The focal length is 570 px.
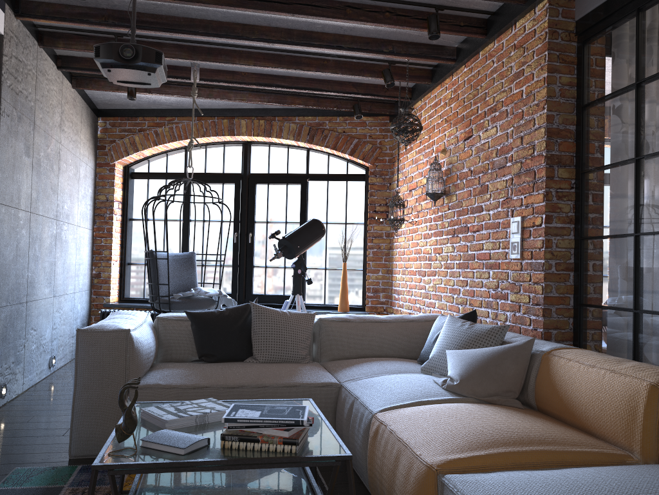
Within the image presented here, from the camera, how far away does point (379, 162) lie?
6.18 m

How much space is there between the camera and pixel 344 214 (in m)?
44.3

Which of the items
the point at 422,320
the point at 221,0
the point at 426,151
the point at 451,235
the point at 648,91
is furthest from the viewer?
the point at 426,151

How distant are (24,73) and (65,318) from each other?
7.66ft

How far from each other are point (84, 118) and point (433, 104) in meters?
3.54

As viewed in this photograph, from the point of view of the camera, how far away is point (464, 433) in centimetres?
206

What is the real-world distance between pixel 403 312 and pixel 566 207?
8.45 feet

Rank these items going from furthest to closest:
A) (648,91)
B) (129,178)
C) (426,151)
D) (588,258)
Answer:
1. (129,178)
2. (426,151)
3. (588,258)
4. (648,91)

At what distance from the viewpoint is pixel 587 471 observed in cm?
176

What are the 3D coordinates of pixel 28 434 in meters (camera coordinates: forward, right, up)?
(3.22, -1.70, -1.04)

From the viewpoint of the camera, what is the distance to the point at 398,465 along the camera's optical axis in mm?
2068

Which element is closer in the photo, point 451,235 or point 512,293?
point 512,293

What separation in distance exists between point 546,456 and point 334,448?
723 millimetres

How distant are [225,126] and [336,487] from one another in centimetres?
465

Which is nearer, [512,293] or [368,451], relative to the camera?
[368,451]

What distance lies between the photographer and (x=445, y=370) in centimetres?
303

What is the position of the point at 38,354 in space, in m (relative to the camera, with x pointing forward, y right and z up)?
(4.58, -2.33, -0.83)

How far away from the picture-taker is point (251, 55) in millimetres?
4637

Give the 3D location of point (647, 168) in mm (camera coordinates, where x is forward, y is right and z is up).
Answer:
(2755, 1537, 399)

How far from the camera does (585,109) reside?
3235 millimetres

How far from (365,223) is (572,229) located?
3254 mm

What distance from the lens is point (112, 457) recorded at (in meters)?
1.68

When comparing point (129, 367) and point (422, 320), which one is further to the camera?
point (422, 320)
